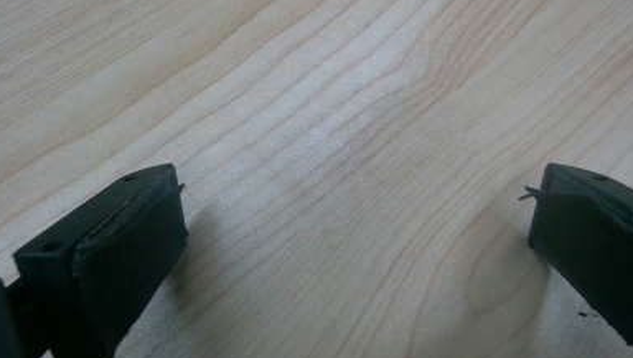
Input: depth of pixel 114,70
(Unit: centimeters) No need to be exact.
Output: 12 cm
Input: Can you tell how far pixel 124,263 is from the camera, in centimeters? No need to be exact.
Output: 7 cm
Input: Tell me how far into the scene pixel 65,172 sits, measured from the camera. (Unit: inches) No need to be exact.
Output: 4 in
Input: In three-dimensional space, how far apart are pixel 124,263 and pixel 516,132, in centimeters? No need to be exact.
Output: 11 cm
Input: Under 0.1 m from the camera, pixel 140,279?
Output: yes
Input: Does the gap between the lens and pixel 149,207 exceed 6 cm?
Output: yes
